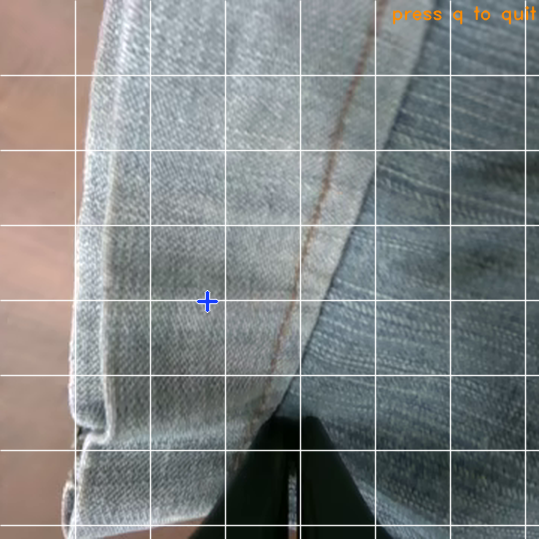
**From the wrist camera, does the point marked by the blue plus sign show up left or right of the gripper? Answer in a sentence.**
With the gripper as reference, the point marked by the blue plus sign sits to the left.

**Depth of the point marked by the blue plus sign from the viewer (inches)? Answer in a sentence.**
The point marked by the blue plus sign appears at a camera distance of 3.2 inches.

